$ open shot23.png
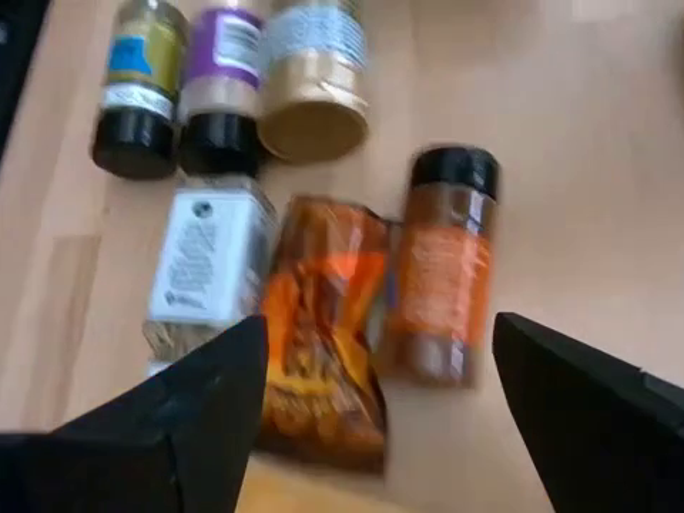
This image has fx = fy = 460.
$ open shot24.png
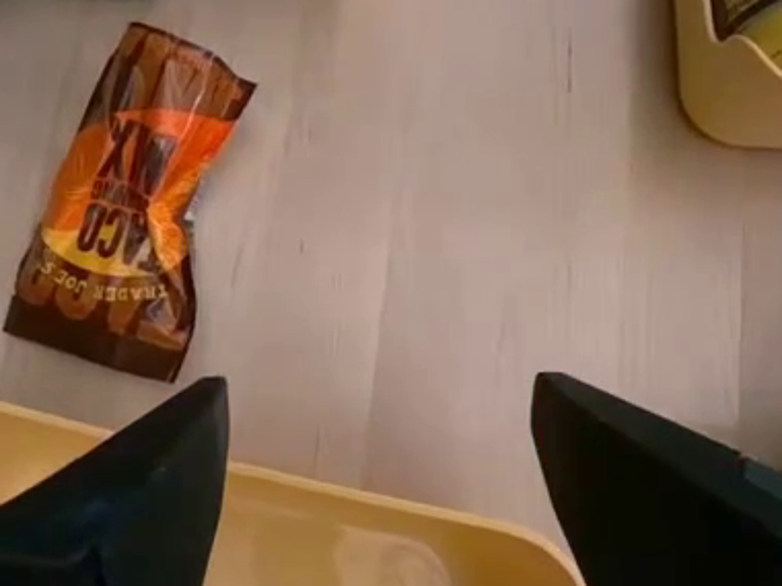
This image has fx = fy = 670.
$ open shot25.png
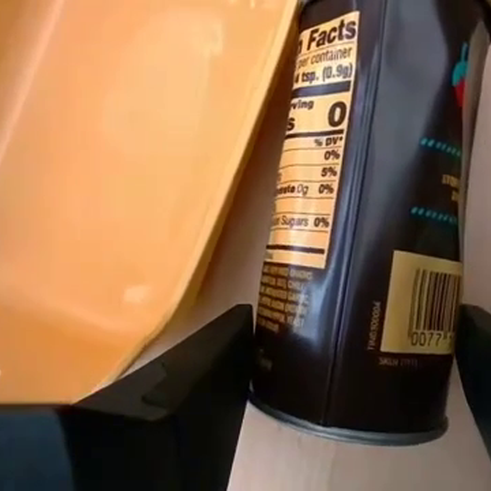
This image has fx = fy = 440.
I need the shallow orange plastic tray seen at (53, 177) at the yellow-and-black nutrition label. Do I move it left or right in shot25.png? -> Right.
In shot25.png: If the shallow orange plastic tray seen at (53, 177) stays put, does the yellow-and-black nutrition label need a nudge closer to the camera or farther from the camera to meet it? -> Farther.
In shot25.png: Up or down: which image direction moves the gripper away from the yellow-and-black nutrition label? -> Down.
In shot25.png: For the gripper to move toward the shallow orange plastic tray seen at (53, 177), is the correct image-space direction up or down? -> Up.
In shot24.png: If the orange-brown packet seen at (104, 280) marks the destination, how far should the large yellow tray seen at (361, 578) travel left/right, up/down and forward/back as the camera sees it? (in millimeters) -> Left: 94 mm / up: 109 mm / forward: 2 mm.
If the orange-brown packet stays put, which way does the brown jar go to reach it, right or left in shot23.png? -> Left.
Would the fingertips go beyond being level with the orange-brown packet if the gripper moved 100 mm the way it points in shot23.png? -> Yes.
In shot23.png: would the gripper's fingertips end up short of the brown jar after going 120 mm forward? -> No.
